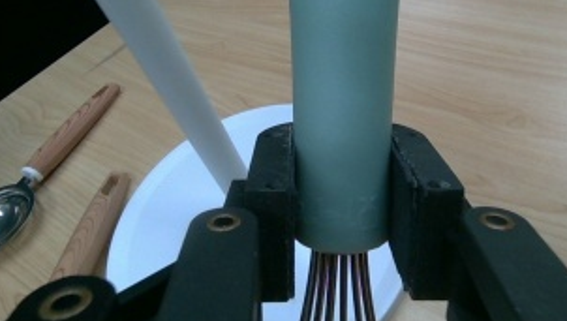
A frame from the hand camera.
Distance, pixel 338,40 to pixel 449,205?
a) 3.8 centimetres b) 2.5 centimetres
a) 3.8 centimetres
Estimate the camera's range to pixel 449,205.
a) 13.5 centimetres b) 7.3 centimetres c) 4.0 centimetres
b) 7.3 centimetres
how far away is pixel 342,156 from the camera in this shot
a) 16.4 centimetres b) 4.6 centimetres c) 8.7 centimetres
c) 8.7 centimetres
